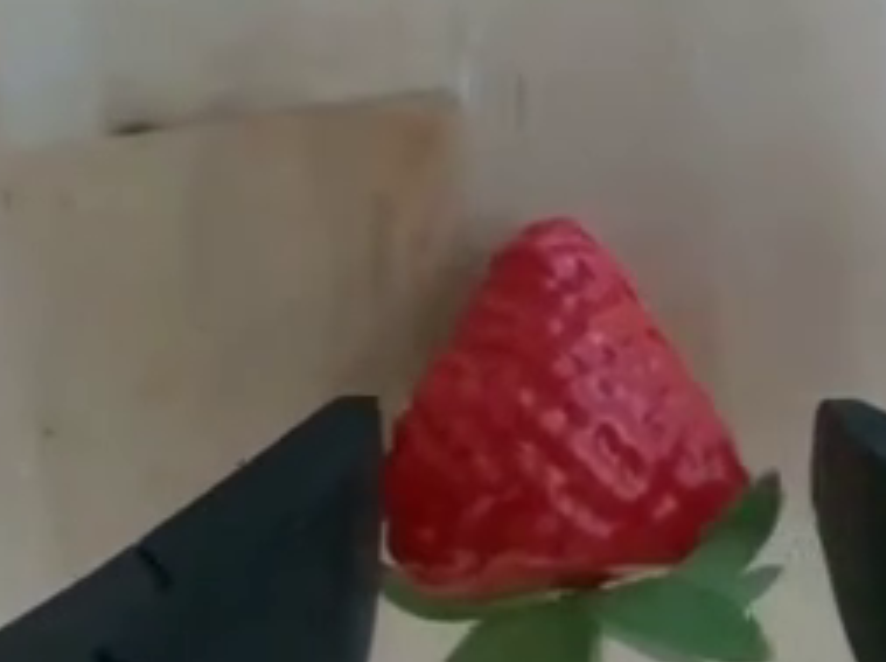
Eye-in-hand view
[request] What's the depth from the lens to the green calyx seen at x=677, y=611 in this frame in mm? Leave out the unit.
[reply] 100
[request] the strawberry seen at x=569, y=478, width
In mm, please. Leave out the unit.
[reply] 30
